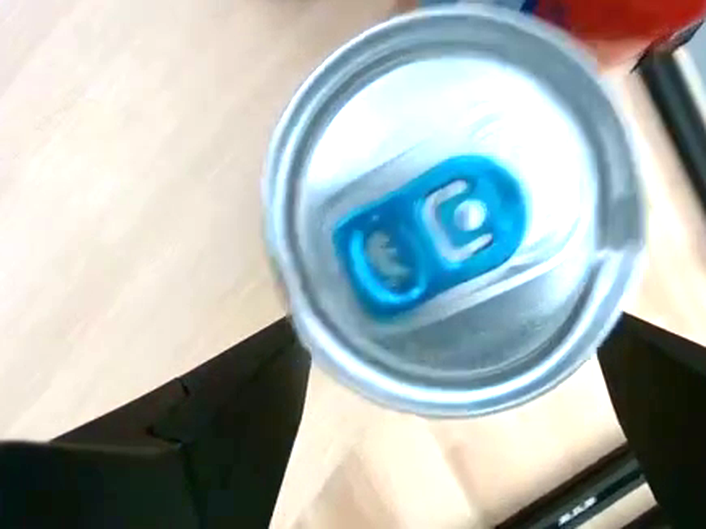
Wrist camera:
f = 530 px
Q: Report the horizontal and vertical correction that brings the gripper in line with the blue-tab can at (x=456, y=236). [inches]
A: 0.1in to the left, 1.2in up.
